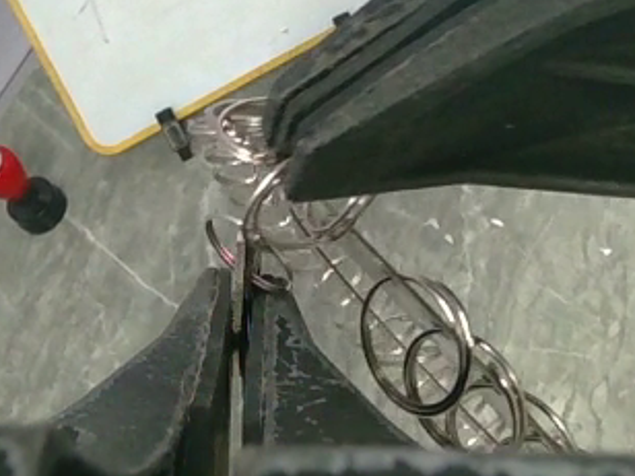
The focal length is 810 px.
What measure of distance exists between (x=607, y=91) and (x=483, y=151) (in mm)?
19

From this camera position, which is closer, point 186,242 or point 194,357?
point 194,357

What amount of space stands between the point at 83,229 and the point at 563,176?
0.522m

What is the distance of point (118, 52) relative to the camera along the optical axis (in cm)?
58.5

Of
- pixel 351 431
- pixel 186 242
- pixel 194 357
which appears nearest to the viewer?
pixel 351 431

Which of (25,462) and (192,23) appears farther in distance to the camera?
(192,23)

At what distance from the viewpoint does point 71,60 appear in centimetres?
58.4

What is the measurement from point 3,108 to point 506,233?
0.439 m

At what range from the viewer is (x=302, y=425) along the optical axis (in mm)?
81

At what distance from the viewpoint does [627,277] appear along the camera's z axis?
48.2 cm

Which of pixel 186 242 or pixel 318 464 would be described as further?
pixel 186 242

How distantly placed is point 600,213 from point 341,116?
0.431 metres

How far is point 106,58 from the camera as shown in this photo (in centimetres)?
58.5

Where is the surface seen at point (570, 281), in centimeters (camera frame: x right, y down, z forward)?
(15.0, 2.5, 49.0)

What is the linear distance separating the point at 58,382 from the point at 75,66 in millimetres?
228

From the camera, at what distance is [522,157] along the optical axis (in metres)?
0.122

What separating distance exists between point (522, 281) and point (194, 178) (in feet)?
0.807

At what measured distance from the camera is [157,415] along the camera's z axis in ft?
0.273

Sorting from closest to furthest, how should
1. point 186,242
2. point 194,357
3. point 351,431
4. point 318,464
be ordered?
point 318,464, point 351,431, point 194,357, point 186,242

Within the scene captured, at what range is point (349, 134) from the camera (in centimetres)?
10.6

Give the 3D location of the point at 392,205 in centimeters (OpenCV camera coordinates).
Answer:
(5.0, -2.3, 54.3)

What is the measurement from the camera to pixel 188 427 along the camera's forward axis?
8.0 cm

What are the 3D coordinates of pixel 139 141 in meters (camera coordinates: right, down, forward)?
(-0.132, -0.072, 0.591)
